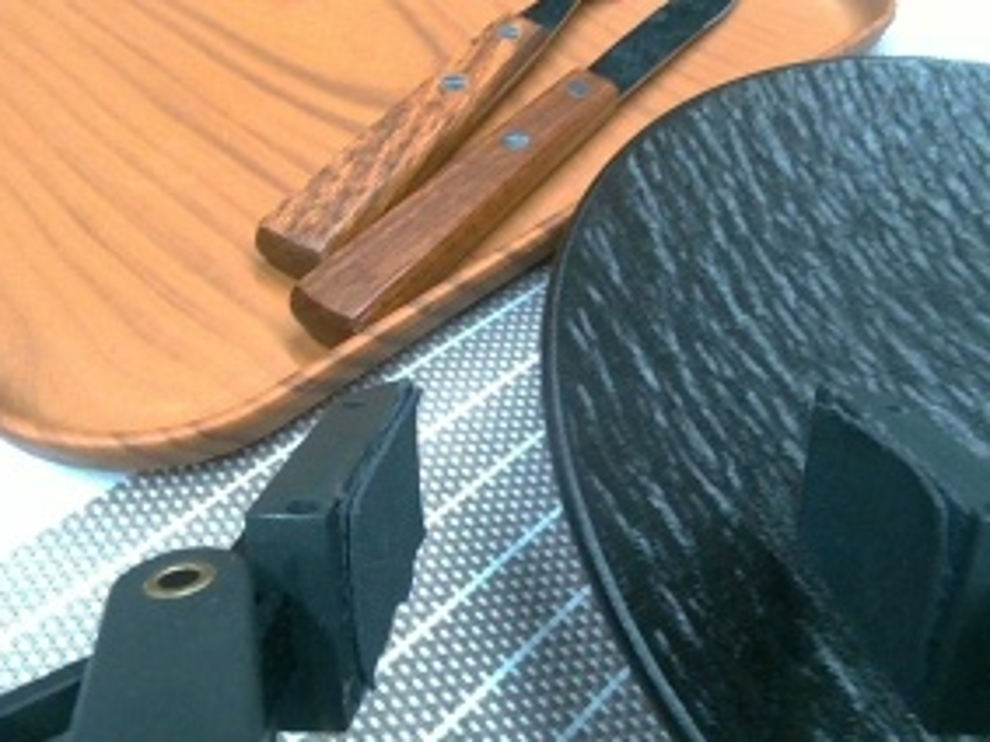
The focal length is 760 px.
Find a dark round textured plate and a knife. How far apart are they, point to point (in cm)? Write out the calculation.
Dark round textured plate: pixel (963, 236), depth ≈ 16.4 cm
Knife: pixel (407, 145), depth ≈ 15.7 cm
Difference in the image plane ≈ 12.0 cm
Depth difference = 16.4 - 15.7 = 0.7 cm
Total distance = sqrt(difference in the image plane^2 + depth difference^2) = sqrt(12.0^2 + 0.7^2) = 12.0 cm
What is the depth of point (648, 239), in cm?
13.9
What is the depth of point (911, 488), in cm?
7.7
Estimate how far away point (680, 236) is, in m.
0.14
